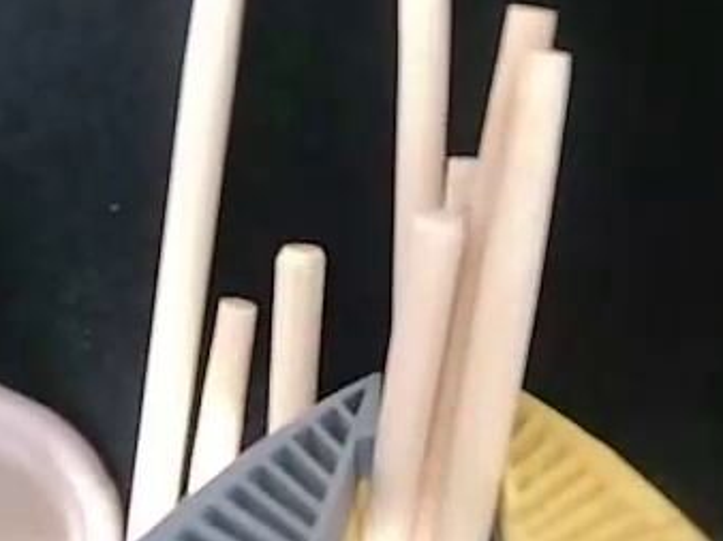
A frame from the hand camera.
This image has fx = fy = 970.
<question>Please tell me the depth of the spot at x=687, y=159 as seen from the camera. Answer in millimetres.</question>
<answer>106 millimetres.</answer>
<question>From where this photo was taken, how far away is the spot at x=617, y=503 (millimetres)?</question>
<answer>100 millimetres.</answer>
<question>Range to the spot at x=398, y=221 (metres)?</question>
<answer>0.118 metres.</answer>
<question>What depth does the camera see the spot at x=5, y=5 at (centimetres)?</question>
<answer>12.2 centimetres.</answer>
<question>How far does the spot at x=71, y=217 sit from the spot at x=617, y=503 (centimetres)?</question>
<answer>7.6 centimetres.</answer>
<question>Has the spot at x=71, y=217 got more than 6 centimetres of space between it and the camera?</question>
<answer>Yes.</answer>
